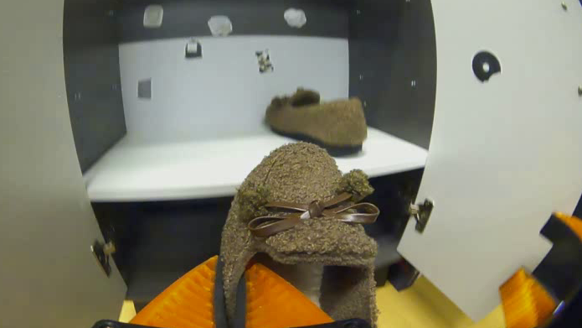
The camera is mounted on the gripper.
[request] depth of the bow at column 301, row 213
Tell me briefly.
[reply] 142 mm from the camera.
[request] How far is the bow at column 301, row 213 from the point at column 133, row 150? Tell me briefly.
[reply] 339 mm or so.
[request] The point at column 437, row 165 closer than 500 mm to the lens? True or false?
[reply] true
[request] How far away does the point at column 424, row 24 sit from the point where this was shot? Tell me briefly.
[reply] I'd estimate 311 mm.
